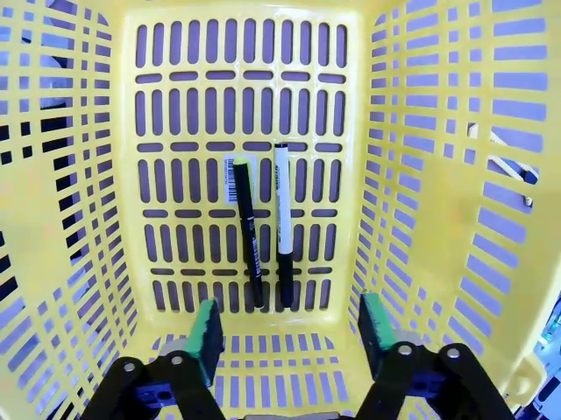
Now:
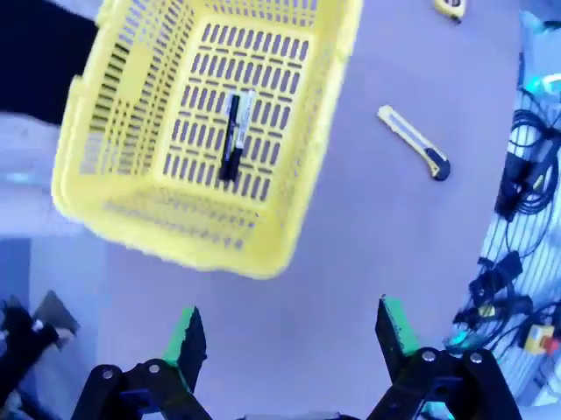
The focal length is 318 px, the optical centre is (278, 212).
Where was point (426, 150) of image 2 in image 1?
[523, 173]
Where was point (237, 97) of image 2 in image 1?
[245, 167]
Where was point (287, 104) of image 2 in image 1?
[334, 155]
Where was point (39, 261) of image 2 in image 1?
hidden
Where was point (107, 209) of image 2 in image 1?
out of view
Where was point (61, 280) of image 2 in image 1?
hidden
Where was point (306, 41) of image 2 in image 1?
[341, 25]
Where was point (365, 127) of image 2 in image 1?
hidden
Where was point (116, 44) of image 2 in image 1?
out of view
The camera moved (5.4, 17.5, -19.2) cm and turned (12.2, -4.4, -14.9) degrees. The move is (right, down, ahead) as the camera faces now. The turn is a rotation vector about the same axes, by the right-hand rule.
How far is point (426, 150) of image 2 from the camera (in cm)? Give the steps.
Match in image 1: (523, 173)
Lens distortion: too large to triangulate
Estimated depth ≈ 42.7 cm
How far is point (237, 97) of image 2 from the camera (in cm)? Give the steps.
Match in image 1: (245, 167)
Lens distortion: too large to triangulate
Estimated depth ≈ 42.4 cm
